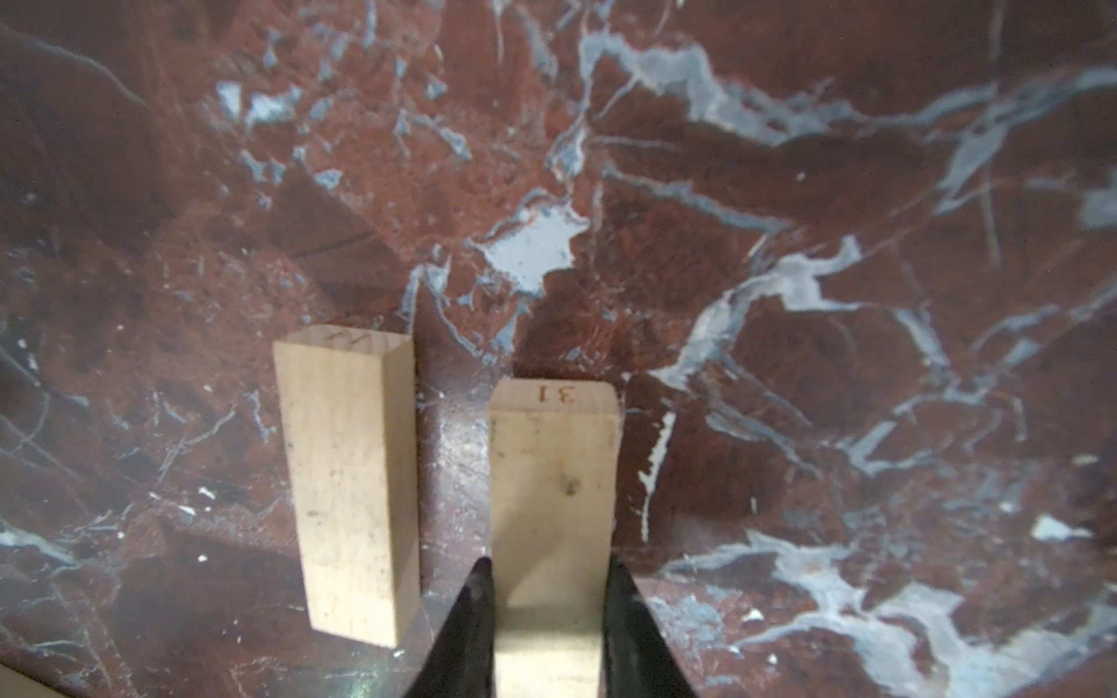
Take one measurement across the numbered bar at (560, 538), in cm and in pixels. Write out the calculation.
Real size ~ 2.4 cm
Opposite edges: (492, 538), (611, 538)
Apparent size = 611 - 492 = 119 px
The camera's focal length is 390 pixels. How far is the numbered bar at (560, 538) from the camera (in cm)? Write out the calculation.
Depth = focal length * real size / apparent size = 390 * 2.4 / 119 = 7.9 cm
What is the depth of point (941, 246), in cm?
7.0
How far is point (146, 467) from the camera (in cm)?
11.9
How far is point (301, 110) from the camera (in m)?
0.082
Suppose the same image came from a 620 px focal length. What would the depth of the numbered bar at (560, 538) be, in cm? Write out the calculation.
Depth = focal length * real size / apparent size = 620 * 2.4 / 119 = 12.5 cm
